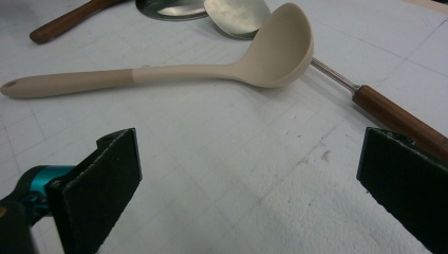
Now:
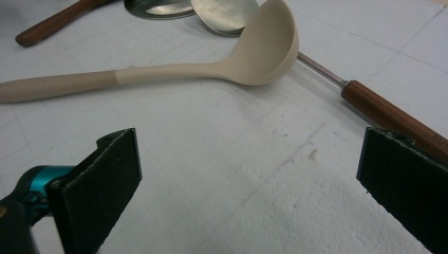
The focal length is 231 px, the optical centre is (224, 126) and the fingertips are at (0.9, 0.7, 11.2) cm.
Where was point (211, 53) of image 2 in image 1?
[224, 55]
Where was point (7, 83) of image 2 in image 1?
[24, 78]
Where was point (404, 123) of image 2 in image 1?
[414, 127]
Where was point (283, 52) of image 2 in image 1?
[299, 55]
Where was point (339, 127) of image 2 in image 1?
[351, 129]
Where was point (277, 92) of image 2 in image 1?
[290, 95]
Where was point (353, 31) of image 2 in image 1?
[362, 37]
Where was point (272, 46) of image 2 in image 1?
[287, 49]
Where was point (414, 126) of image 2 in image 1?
[424, 130]
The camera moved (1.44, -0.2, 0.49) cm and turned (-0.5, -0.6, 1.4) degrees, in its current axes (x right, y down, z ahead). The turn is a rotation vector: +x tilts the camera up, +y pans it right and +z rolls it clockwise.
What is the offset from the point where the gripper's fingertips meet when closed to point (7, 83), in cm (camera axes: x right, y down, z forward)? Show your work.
Same point in image 1: (24, 78)
Lens distortion: small
Without the rotation = (24, 78) rotated by (0.5, 0.6, -1.4) degrees = (27, 81)
Disparity in x = 27 - 7 = 20 px
Pixels from centre = 27 - 224 = -197 px
Depth = (focal length × move right - pixels from centre × move ahead) / disparity = (231 × 1.44 - (-197) × 0.49) / 20 = (332.64 - (-96.53)) / 20 = 429.17 / 20 = 21.5 cm
Right of the camera ≈ -20.4 cm
Down from the camera ≈ -4.1 cm
Offset = (right, down, depth) - fingertips = (-20.4, -4.1, 21.5) - (0.9, 0.7, 11.2) = (-21.3, -4.8, 10.3) cm
Is that point where the fingertips would close? no
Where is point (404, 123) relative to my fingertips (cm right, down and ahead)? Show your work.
Same point in image 1: (414, 127)
Lens distortion: small
Without the rotation = (414, 127) rotated by (0.5, 0.6, -1.4) degrees = (418, 120)
Disparity in x = 418 - 404 = 14 px
Pixels from centre = 418 - 224 = 194 px
Depth = (focal length × move right - pixels from centre × move ahead) / disparity = (231 × 1.44 - 194 × 0.49) / 14 = (332.64 - 95.06) / 14 = 237.58 / 14 = 17.0 cm
Right of the camera ≈ 13.4 cm
Down from the camera ≈ -0.2 cm
Offset = (right, down, depth) - fingertips = (13.4, -0.2, 17.0) - (0.9, 0.7, 11.2) = (12.5, -0.9, 5.8) cm
Is that point where the fingertips would close? no
